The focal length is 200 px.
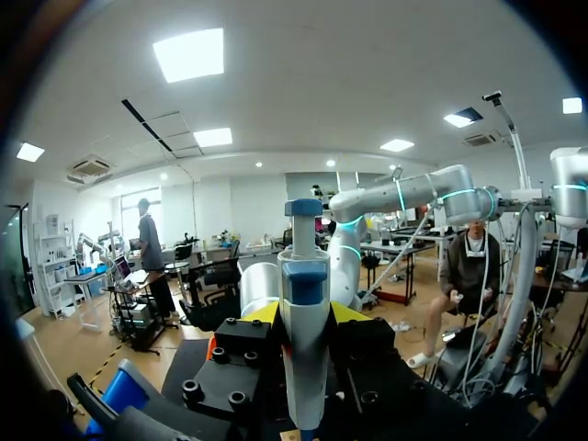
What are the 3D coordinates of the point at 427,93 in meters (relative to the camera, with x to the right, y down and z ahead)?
(1.587, -1.748, 1.641)

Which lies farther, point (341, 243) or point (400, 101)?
point (400, 101)

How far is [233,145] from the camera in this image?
10.482 feet

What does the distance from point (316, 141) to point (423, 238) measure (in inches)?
103.99

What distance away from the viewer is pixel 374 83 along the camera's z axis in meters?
1.644

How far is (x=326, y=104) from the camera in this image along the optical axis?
217.5 centimetres

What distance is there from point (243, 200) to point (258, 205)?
419mm

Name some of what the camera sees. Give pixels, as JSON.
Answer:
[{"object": "pipette", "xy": [303, 341]}]

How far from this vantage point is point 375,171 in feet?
19.882

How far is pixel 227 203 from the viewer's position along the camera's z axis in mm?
4818

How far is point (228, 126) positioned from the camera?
2.438 meters

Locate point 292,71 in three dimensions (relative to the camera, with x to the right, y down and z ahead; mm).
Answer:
(-106, -1573, 1455)

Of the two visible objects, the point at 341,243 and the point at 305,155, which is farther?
the point at 305,155

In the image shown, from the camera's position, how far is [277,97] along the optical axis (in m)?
1.936

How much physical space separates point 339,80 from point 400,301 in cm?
276.2

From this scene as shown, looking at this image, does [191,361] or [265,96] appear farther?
[265,96]

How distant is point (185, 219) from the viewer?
4523mm

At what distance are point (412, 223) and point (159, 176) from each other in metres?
6.910
